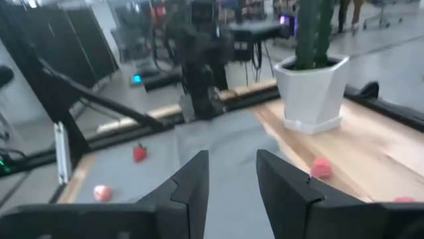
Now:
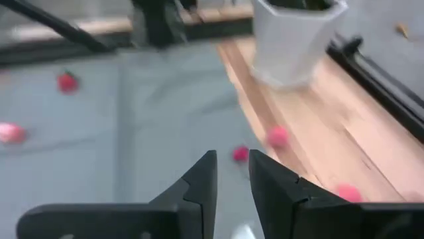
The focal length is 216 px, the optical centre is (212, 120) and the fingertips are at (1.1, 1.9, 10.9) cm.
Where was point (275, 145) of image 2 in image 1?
[321, 176]
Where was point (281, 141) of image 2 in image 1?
[326, 170]
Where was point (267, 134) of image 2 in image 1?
[311, 168]
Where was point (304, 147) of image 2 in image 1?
[349, 174]
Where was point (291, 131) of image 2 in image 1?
[333, 162]
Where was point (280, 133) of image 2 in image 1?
[322, 164]
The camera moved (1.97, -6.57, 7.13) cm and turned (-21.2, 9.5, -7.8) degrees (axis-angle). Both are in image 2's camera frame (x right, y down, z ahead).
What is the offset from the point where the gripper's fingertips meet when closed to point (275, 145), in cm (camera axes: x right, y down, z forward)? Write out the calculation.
In image 1: (321, 176)
Lens distortion: small
Corrected for the turn = (321, 176) rotated by (21.2, -9.5, 7.8) degrees = (274, 104)
Shift in y = 104 - 145 = -41 px
Pixels from centre = 104 - 120 = -16 px
Depth = (focal length × move down - pixels from centre × move ahead) / shift = (216 × (-6.57) - (-16) × 7.13) / (-41) = (-1419.12 - (-114.08)) / (-41) = -1305.04 / (-41) = 31.8 cm
Right of the camera = (x - centre x) × depth / focal length = (275 - 212) × 31.8 / 216 = 9.3 cm
Down from the camera = (y - centre y) × depth / focal length = (145 - 120) × 31.8 / 216 = 3.7 cm
From the fingertips = (right, down, depth) - fingertips = (9.3, 3.7, 31.8) - (1.1, 1.9, 10.9) = (8.2, 1.8, 20.9) cm
Between the fingers? no
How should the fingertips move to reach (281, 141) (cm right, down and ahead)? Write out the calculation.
In image 1: (326, 170)
Lens distortion: small
Corrected for the turn = (326, 170) rotated by (21.2, -9.5, 7.8) degrees = (279, 100)
Shift in y = 100 - 141 = -41 px
Pixels from centre = 100 - 120 = -20 px
Depth = (focal length × move down - pixels from centre × move ahead) / shift = (216 × (-6.57) - (-20) × 7.13) / (-41) = (-1419.12 - (-142.6)) / (-41) = -1276.52 / (-41) = 31.1 cm
Right of the camera ≈ 10.1 cm
Down from the camera ≈ 2.9 cm
From the fingertips = (right, down, depth) - fingertips = (10.1, 2.9, 31.1) - (1.1, 1.9, 10.9) = (9.0, 1.0, 20.2) cm
Between the fingers? no
